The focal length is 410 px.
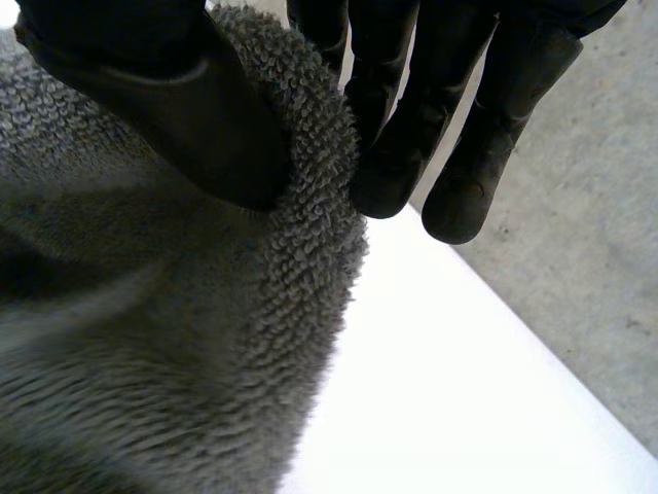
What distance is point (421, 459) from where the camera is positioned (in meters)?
0.363

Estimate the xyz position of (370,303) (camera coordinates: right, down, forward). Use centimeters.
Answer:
(5.1, 6.8, 46.3)

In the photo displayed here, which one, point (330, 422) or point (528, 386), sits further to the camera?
point (528, 386)

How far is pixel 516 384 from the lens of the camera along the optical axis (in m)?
0.497

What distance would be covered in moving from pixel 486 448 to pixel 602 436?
22.6cm

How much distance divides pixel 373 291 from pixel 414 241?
15.5 centimetres

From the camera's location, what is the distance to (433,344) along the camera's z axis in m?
0.469

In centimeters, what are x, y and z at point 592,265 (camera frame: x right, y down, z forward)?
(36.9, 2.9, 55.4)

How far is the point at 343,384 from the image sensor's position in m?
0.376

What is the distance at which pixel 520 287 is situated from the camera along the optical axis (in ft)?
1.992

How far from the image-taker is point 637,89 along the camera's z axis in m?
0.500

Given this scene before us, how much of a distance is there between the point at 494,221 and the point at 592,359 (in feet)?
0.781

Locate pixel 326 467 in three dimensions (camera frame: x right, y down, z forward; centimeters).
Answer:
(0.1, 17.7, 31.8)

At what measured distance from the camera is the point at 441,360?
459mm

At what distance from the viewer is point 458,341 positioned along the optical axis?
0.495 m

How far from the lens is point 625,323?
0.545 metres

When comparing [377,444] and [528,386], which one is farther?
[528,386]

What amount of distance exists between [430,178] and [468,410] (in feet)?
1.183

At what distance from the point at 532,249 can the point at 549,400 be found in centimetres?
20.8

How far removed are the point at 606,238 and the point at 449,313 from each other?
0.239 meters
